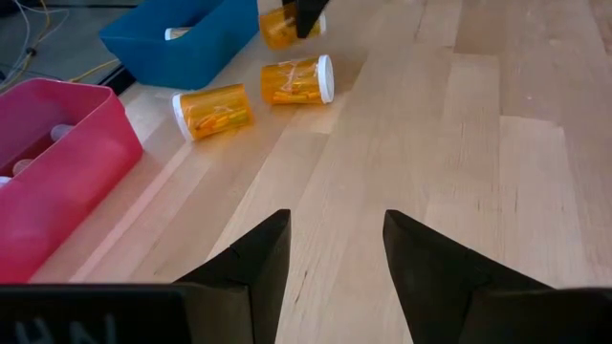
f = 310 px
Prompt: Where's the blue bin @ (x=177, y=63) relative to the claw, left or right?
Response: Left

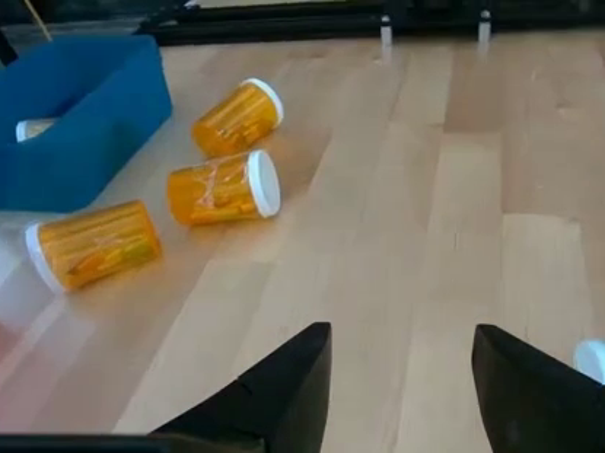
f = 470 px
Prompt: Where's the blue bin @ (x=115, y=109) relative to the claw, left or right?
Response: Left

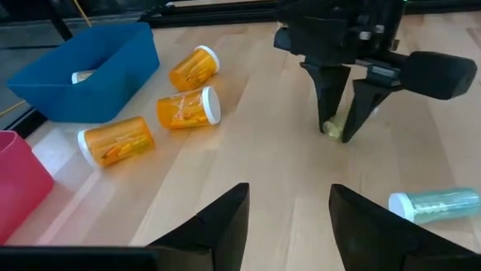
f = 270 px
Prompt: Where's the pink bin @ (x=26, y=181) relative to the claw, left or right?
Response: Left

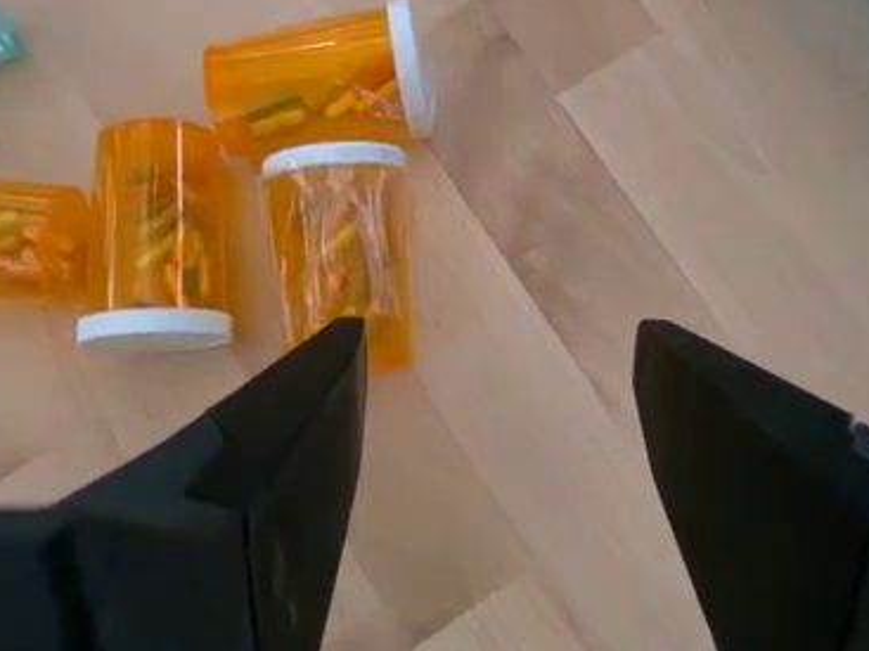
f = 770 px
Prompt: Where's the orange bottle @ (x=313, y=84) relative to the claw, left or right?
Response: Left

